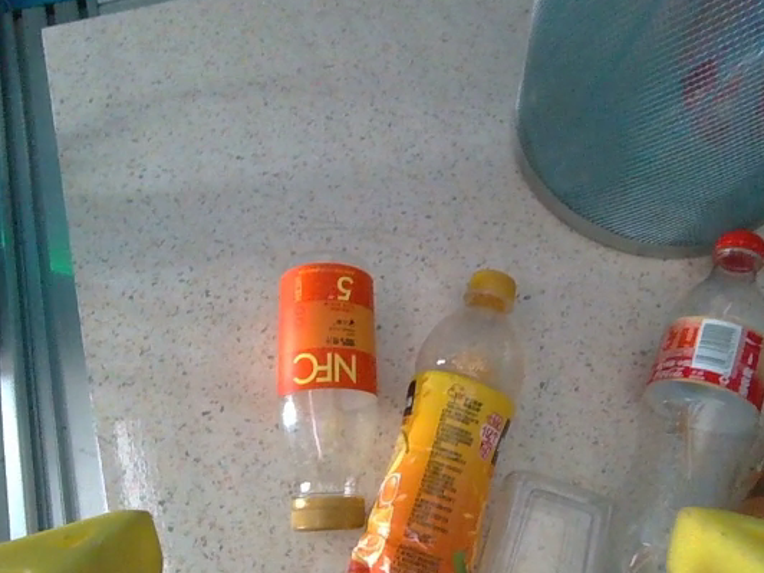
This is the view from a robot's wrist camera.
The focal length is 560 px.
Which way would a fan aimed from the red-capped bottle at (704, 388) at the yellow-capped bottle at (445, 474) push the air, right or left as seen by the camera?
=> left
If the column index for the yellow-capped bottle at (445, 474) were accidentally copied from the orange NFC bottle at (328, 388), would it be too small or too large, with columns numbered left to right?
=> too small
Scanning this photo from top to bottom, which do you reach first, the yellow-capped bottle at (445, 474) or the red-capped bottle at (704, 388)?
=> the red-capped bottle
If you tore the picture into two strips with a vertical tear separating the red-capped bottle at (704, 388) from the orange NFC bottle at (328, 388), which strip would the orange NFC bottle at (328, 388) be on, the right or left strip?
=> left
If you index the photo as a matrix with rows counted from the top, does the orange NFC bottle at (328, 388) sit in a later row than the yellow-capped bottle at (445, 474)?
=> no
